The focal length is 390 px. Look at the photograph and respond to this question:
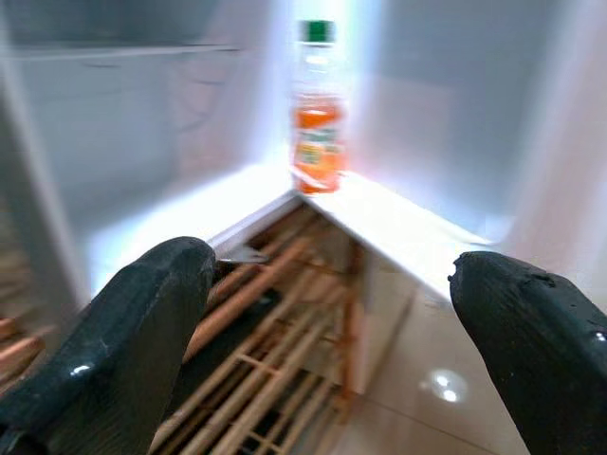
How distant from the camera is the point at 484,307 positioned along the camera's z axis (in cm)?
8.3

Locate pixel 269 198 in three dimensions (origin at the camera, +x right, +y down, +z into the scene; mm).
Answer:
(-44, -32, 509)

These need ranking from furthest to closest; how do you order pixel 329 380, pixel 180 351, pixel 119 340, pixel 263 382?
pixel 329 380 → pixel 263 382 → pixel 180 351 → pixel 119 340

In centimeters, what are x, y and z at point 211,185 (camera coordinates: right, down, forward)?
(-12.9, -5.3, 53.7)

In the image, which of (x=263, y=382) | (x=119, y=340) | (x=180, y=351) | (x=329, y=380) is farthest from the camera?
(x=329, y=380)

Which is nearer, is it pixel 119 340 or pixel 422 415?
pixel 119 340

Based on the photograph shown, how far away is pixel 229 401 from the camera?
1.774 ft

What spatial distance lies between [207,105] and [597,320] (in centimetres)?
53.3

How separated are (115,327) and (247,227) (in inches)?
16.70

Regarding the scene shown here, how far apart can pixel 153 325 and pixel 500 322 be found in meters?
0.069

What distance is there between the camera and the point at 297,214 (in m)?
0.531

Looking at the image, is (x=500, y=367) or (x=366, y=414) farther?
(x=366, y=414)

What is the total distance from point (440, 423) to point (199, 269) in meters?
0.956

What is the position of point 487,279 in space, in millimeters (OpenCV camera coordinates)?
(39, 12, 81)

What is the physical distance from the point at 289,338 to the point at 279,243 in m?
0.244

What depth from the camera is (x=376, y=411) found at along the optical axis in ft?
2.935

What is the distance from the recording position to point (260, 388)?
0.631m

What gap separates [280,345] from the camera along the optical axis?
65.4 centimetres

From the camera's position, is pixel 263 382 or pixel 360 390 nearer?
pixel 263 382

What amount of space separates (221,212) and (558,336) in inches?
17.98

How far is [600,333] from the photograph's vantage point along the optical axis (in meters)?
0.060

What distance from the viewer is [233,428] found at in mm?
552

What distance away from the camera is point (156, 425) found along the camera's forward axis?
73mm
